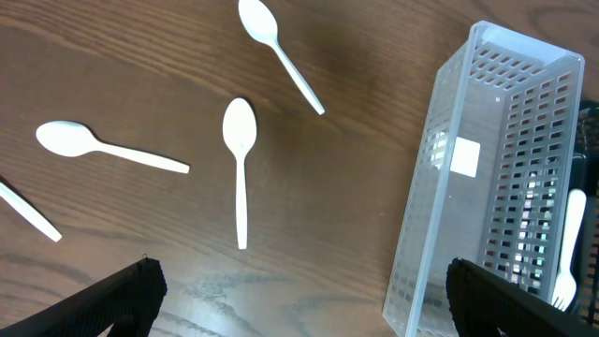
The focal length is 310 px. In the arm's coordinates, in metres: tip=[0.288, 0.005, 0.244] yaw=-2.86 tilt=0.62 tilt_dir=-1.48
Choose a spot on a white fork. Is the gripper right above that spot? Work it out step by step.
White fork: pixel (564, 290)
Going straight down, the gripper lands at: (270, 232)
Offset right in the image: about 0.354 m
Offset up in the image: about -0.067 m
Image right, in the arm's axes = (cos(yaw), sin(yaw)) = (cos(-2.86), sin(-2.86)) = (-0.961, -0.278)
Image up, in the arm's axes = (-sin(yaw), cos(yaw)) = (0.278, -0.961)
Move = offset right * image right + offset up * image up = 0.354 * (-0.961, -0.278) + (-0.067) * (0.278, -0.961) = (-0.359, -0.034) m
Target = tip + move = (0.288, 0.005) + (-0.359, -0.034) = (-0.071, -0.029) m
Distance to move = sqrt((-0.359)^2 + (-0.034)^2) = 0.361 m
Lined up (within 0.02 m)? 0.361 >= 0.02, so no
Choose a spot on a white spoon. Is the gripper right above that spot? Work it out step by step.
White spoon: pixel (240, 129)
Going straight down, the gripper lands at: (270, 232)
Offset right in the image: about -0.038 m
Offset up in the image: about 0.116 m
Image right, in the arm's axes = (cos(yaw), sin(yaw)) = (cos(-2.86), sin(-2.86)) = (-0.961, -0.278)
Image up, in the arm's axes = (-sin(yaw), cos(yaw)) = (0.278, -0.961)
Move = offset right * image right + offset up * image up = -0.038 * (-0.961, -0.278) + 0.116 * (0.278, -0.961) = (0.069, -0.101) m
Target = tip + move = (0.288, 0.005) + (0.069, -0.101) = (0.357, -0.096) m
Distance to move = sqrt(0.069^2 + (-0.101)^2) = 0.122 m
Lined up (within 0.02 m)? 0.122 >= 0.02, so no
